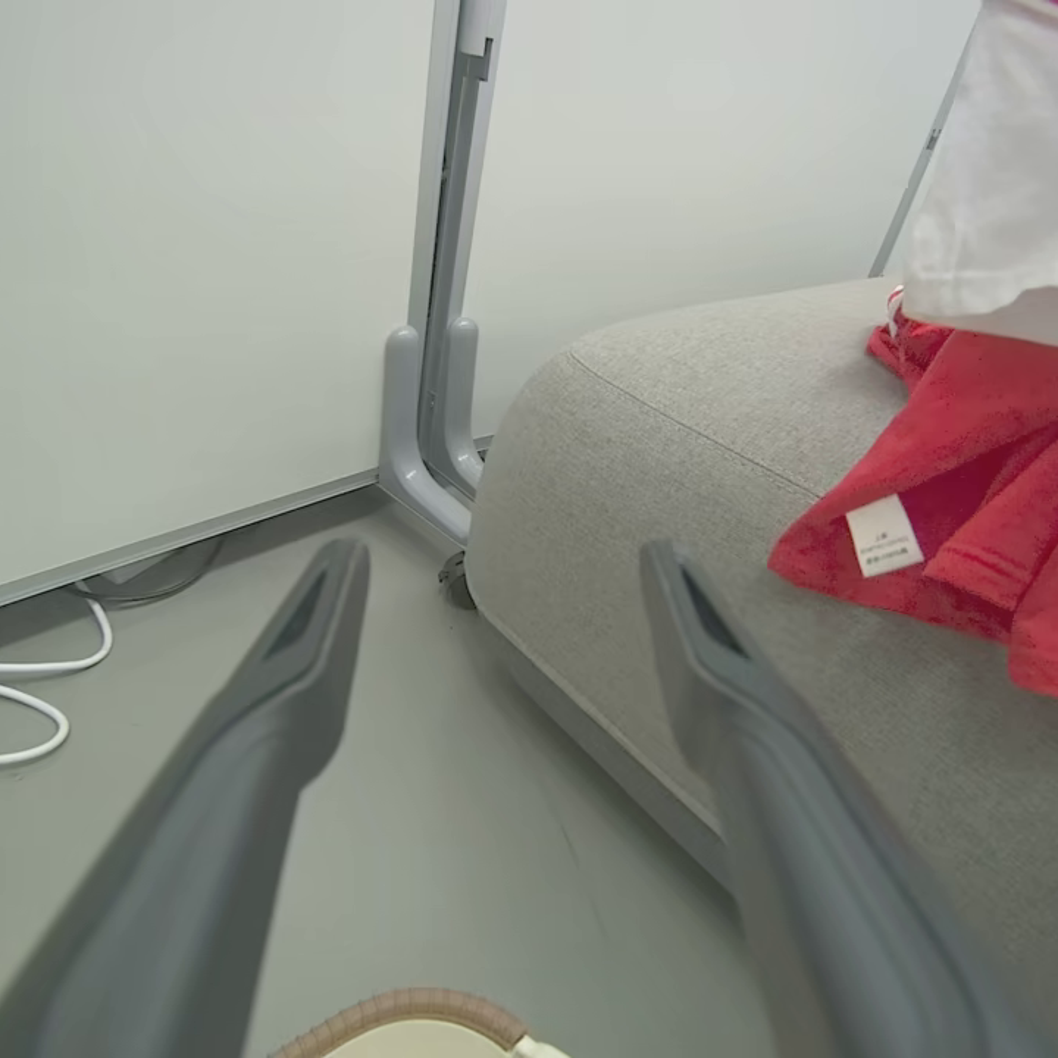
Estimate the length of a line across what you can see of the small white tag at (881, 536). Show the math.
True size: about 3.2 cm
Edge pixels: (869, 504), (895, 571)
Size in pixels = sqrt((895 - 869)^2 + (571 - 504)^2) = 72 px
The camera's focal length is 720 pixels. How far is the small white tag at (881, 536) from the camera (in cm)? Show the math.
Depth = focal length * true size / size in pixels = 720 * 3.2 / 72 = 32.0 cm
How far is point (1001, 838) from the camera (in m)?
0.310
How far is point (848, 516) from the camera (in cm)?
33.4
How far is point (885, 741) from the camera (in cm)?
34.2
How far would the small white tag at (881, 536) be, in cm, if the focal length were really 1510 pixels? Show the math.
Depth = focal length * true size / size in pixels = 1510 * 3.2 / 72 = 67.1 cm
